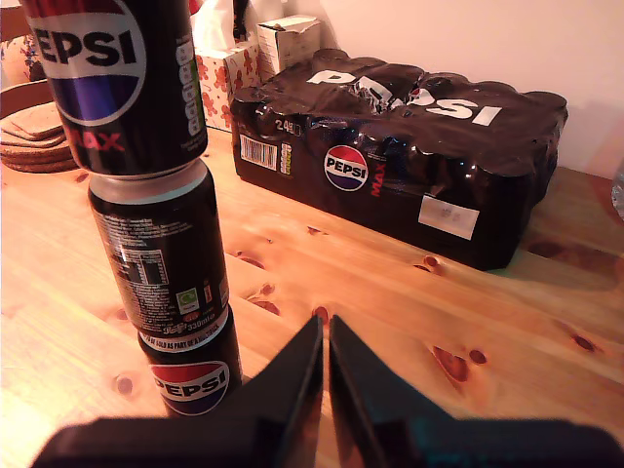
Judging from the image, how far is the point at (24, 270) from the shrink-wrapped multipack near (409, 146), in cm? 44.7 cm
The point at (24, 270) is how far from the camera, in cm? 49.3 cm
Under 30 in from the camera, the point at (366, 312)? yes
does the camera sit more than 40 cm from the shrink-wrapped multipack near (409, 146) yes
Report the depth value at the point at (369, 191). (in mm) 523 mm
